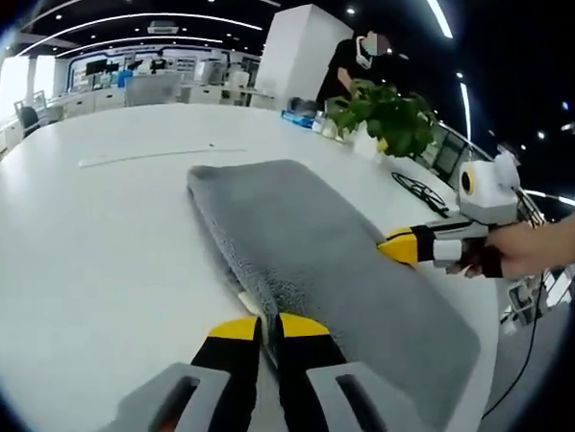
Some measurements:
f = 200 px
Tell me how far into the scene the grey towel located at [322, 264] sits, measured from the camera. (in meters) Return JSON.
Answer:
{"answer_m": 0.159}
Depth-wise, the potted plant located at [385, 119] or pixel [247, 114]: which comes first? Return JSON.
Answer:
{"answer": "potted plant located at [385, 119]"}
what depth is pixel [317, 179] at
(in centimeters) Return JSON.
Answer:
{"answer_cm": 28.9}
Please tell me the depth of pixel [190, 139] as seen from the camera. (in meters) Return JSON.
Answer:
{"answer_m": 0.347}
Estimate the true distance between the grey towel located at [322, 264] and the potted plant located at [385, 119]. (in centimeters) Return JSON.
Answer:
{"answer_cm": 55.4}
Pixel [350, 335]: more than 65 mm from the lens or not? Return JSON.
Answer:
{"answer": true}
